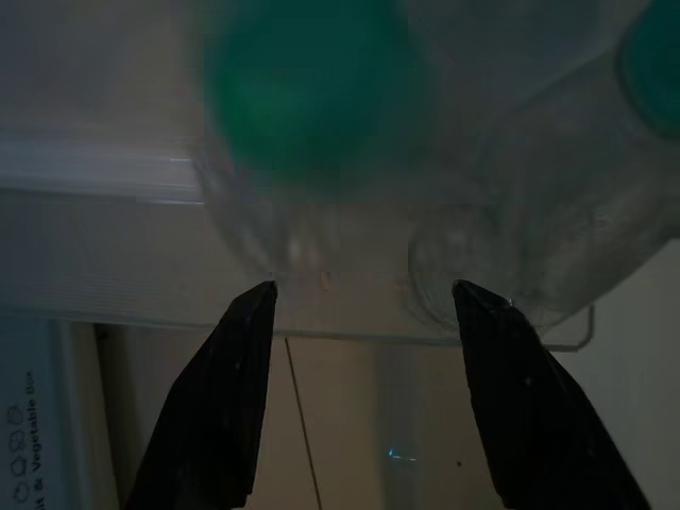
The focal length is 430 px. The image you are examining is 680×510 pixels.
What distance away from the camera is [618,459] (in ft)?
0.21

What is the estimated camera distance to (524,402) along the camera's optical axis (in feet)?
0.23

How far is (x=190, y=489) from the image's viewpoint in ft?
0.20

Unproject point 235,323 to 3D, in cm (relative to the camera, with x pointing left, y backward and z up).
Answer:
(2.1, -8.3, -1.4)

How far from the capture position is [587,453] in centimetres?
6.5

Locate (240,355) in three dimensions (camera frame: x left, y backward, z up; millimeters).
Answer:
(18, -78, -18)

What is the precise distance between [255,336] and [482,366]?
0.05 metres

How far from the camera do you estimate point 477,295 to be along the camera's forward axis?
0.312 ft

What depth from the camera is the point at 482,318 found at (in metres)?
0.09

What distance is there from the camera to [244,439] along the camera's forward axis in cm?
7.5

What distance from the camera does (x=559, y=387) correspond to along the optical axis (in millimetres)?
71

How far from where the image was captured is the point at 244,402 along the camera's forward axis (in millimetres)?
77

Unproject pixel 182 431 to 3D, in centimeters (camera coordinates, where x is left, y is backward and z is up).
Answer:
(2.5, -6.6, -2.7)
